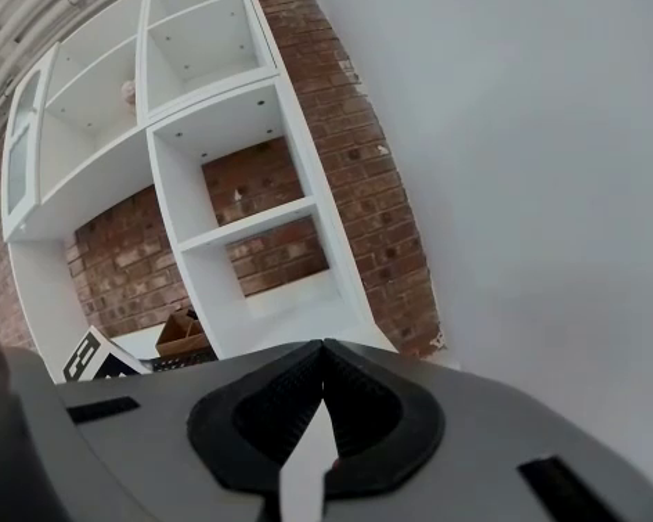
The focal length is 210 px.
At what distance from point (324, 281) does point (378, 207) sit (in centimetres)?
30.4

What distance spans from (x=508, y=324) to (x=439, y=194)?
38.2cm

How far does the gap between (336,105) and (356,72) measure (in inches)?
6.92

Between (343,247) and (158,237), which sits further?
(158,237)

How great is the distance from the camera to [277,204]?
2.061ft

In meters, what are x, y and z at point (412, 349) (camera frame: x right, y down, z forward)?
(0.334, 0.349, 0.760)

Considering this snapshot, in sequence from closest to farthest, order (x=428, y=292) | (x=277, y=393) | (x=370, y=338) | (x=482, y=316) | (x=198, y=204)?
(x=277, y=393) < (x=370, y=338) < (x=198, y=204) < (x=482, y=316) < (x=428, y=292)

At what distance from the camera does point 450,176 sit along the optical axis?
443mm

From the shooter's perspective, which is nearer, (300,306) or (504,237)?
(504,237)

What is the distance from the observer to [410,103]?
445mm

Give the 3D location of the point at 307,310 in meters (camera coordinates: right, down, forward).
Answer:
(-0.048, 0.130, 0.538)

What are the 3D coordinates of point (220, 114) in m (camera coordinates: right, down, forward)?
(-0.213, -0.289, 0.330)

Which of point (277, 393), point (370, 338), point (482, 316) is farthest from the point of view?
point (482, 316)

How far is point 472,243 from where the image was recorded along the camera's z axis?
1.515ft

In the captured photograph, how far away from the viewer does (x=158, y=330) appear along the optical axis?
564mm

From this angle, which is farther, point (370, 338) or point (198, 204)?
point (198, 204)

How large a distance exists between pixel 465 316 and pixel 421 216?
351 mm

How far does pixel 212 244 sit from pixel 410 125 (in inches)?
23.29

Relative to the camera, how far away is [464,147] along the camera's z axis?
36.2 centimetres

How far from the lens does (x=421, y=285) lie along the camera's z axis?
72.2 centimetres

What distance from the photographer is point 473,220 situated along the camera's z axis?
0.428 meters

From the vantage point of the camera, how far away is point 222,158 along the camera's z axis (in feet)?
1.915

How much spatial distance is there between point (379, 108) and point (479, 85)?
1.320 feet
